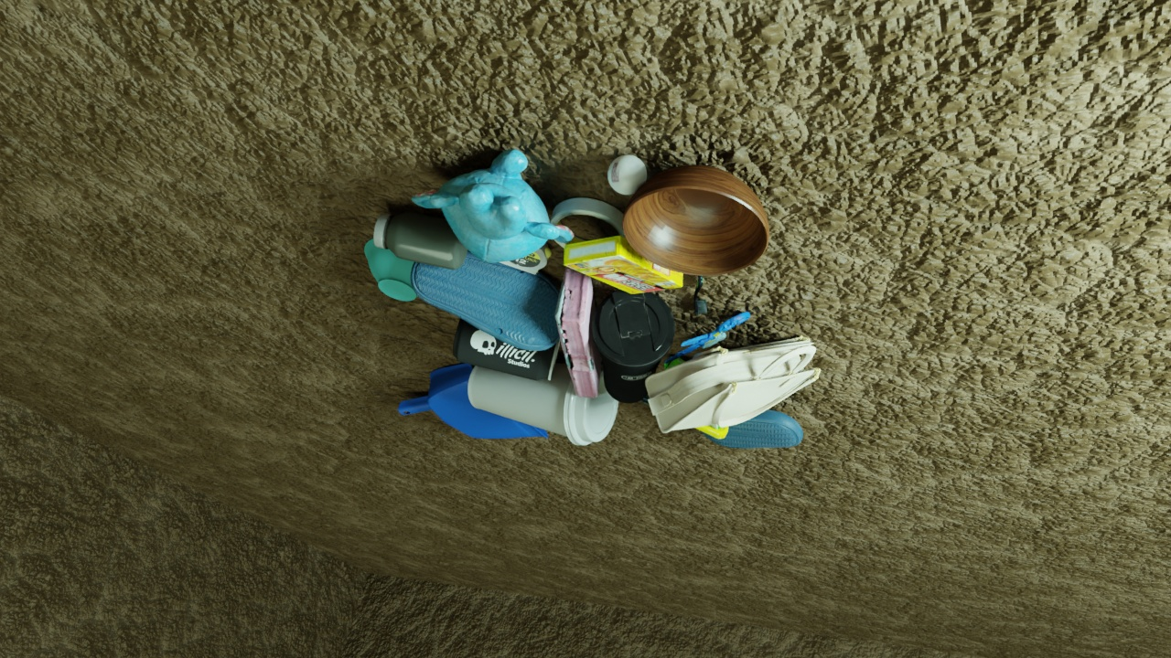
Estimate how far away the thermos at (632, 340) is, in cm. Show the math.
Edges: (632, 294), (632, 402)
Actual size across the view ≈ 14.9 cm
Size in pixels = 402 - 294 = 108 px
Focal length ≈ 840 px
Depth = focal length · actual size / size in pixels = 840 · 14.9 / 108 = 115.9 cm
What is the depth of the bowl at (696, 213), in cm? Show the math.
Edges: (622, 219), (768, 220)
Actual size across the view ≈ 14.9 cm
Size in pixels = √((768 - 622)² + (220 - 219)²) = 146 px
Depth = focal length · actual size / size in pixels = 840 · 14.9 / 146 = 85.7 cm
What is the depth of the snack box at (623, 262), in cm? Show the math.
Edges: (572, 242), (682, 287)
Actual size across the view ≈ 13.9 cm
Size in pixels = √((682 - 572)² + (287 - 242)²) = 119 px
Depth = focal length · actual size / size in pixels = 840 · 13.9 / 119 = 98.1 cm
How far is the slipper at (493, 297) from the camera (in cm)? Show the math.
Edges: (410, 278), (555, 319)
Actual size across the view ≈ 19.8 cm
Size in pixels = √((555 - 410)² + (319 - 278)²) = 151 px
Depth = focal length · actual size / size in pixels = 840 · 19.8 / 151 = 110.1 cm
